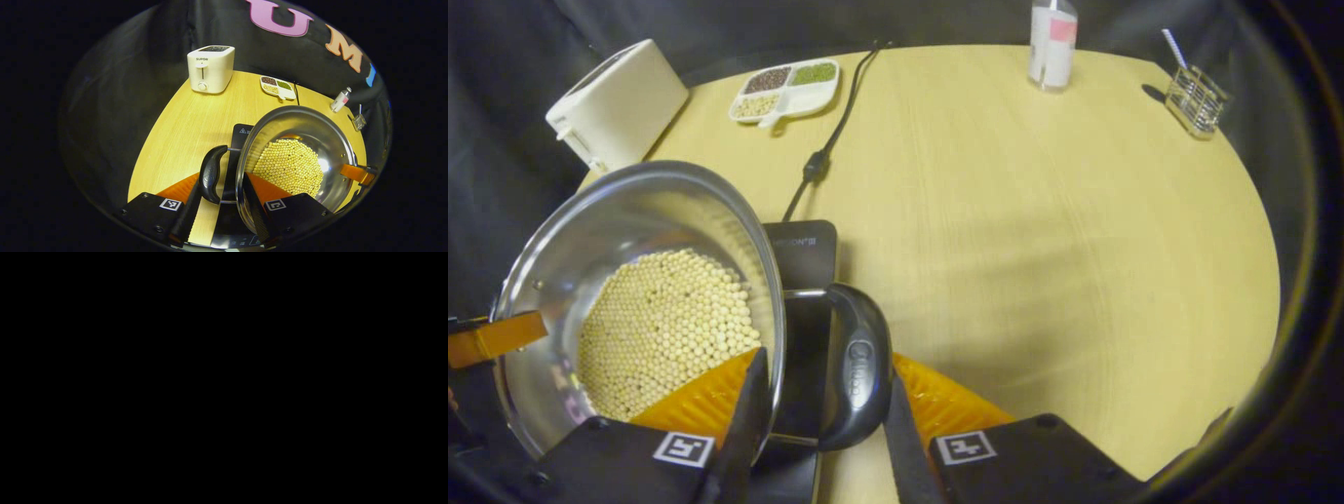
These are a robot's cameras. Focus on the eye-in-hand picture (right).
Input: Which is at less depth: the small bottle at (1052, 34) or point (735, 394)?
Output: Point (735, 394).
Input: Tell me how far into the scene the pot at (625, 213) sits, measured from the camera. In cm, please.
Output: 19.5 cm.
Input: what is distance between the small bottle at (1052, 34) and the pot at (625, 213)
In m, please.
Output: 0.516 m.
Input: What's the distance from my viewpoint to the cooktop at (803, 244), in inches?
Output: 9.2 in.
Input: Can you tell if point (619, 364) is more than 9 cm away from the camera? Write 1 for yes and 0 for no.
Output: 1
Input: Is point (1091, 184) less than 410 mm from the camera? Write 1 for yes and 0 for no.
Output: 1
